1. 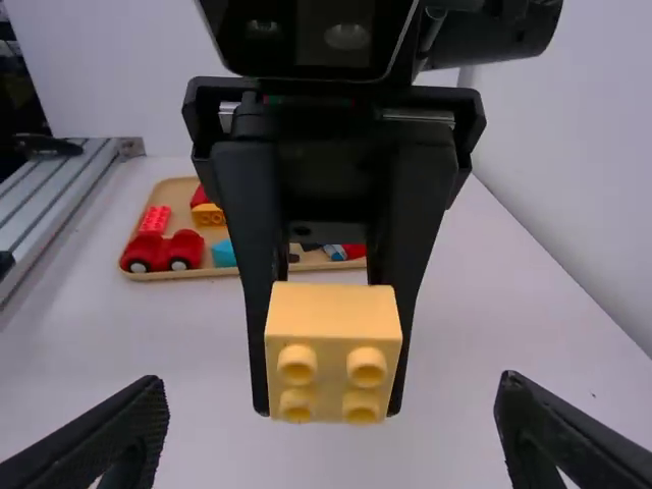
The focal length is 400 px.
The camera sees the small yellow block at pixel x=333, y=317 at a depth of 10 cm.
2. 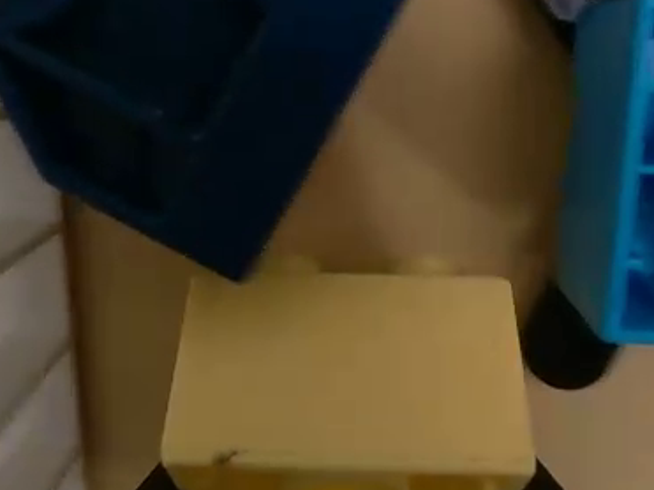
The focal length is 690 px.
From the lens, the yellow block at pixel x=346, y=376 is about 7 cm away.
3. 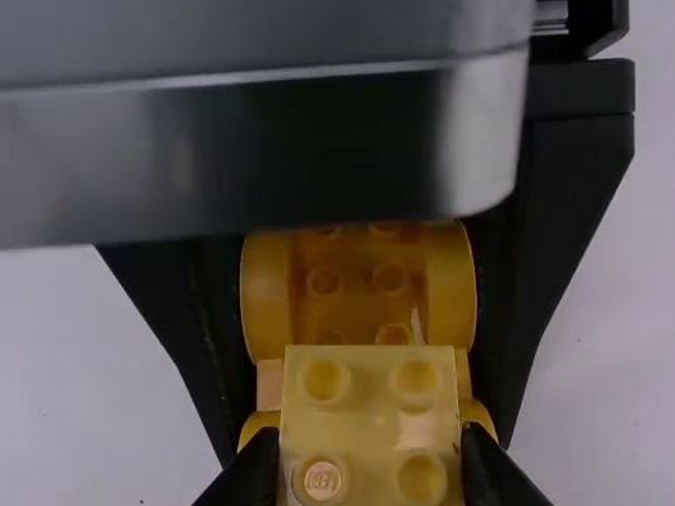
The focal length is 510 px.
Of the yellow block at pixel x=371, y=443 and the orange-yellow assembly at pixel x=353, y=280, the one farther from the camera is the orange-yellow assembly.
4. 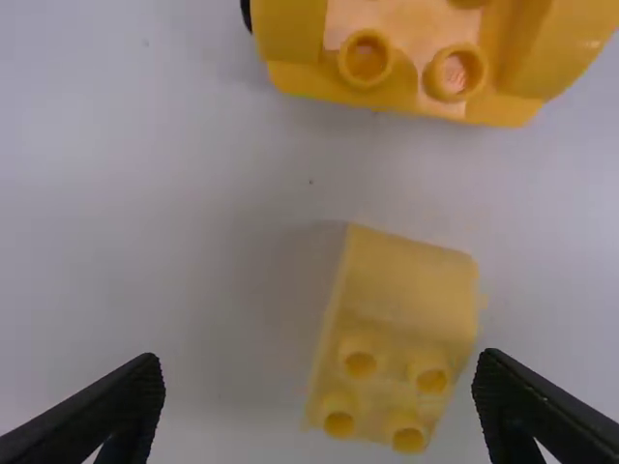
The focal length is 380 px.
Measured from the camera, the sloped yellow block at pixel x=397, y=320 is 8 cm away.
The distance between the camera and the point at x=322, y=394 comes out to 9 cm.
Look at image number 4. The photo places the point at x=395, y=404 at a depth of 9 cm.
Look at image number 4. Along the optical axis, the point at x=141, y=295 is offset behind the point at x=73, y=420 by 4 cm.
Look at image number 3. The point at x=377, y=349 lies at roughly 9 cm from the camera.
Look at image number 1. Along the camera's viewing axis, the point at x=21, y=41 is 70 cm out.
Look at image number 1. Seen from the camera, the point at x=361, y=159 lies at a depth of 13 cm.
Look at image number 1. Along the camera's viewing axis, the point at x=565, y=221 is 55 cm out.
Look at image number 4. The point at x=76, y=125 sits 9 cm from the camera.
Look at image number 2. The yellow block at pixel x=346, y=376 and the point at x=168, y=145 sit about 3 cm from each other.
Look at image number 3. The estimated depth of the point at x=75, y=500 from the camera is 13 cm.
